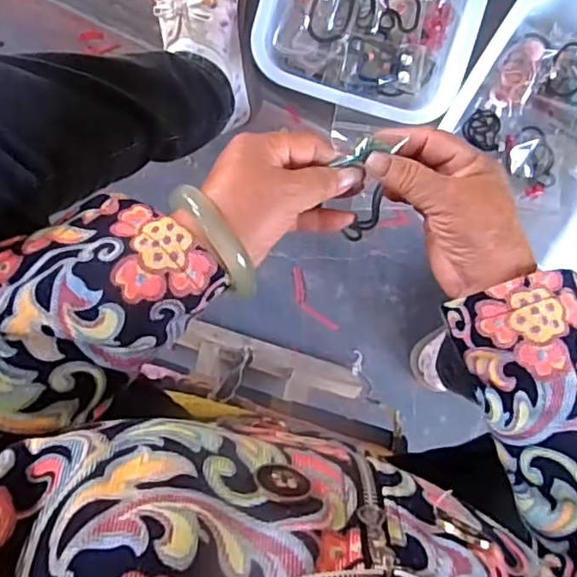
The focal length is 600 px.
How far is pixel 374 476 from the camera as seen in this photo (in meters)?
0.288

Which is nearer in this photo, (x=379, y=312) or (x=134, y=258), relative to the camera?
(x=134, y=258)

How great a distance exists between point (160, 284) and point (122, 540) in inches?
5.04

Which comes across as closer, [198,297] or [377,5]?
[198,297]

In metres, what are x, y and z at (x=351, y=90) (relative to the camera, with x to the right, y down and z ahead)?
(0.065, -0.204, 0.591)

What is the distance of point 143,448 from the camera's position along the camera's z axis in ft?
0.854

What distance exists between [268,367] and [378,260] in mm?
209

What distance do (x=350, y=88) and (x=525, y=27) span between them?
0.197 metres

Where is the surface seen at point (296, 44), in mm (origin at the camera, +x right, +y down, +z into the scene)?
(8, -241, 561)

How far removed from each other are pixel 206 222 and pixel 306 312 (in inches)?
20.34

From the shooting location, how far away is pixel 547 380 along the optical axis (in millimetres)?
336

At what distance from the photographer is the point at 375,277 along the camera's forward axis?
0.846 metres

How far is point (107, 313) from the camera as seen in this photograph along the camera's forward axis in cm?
30.4

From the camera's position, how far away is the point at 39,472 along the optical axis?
25.1cm

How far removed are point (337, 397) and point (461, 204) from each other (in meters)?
0.537

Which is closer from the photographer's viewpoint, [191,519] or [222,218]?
[191,519]

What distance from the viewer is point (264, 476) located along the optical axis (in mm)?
259

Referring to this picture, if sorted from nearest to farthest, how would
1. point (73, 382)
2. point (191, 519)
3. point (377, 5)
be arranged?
point (191, 519) < point (73, 382) < point (377, 5)

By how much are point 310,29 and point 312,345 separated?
435 mm

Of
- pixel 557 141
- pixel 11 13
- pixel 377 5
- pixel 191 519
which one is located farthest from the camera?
pixel 11 13

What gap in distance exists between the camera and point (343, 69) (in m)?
0.570

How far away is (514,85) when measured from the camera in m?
0.603

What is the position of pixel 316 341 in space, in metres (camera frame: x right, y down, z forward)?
(0.039, 0.067, 0.840)
